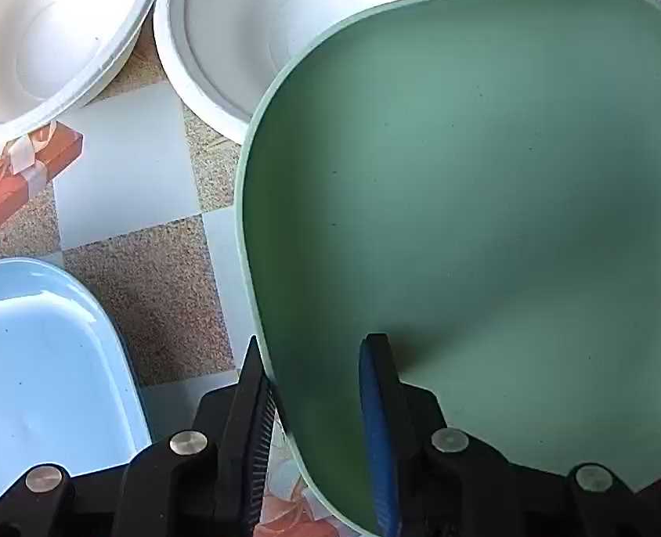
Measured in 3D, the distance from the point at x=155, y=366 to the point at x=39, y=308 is 64 mm.
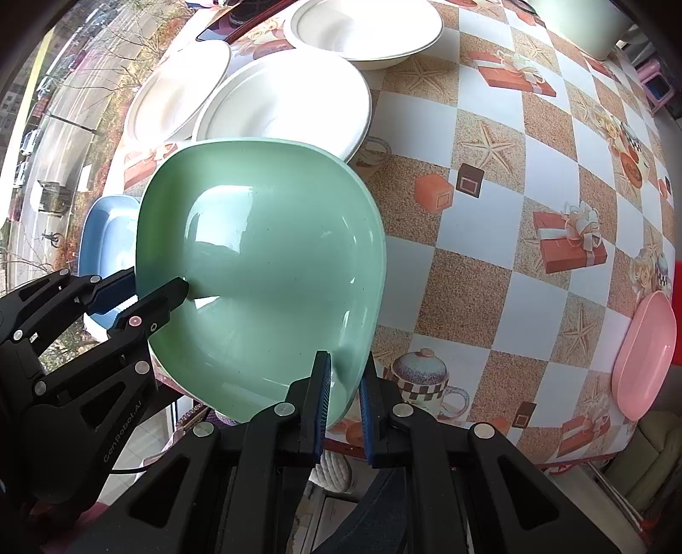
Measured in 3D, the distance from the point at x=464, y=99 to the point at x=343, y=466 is 658 mm.
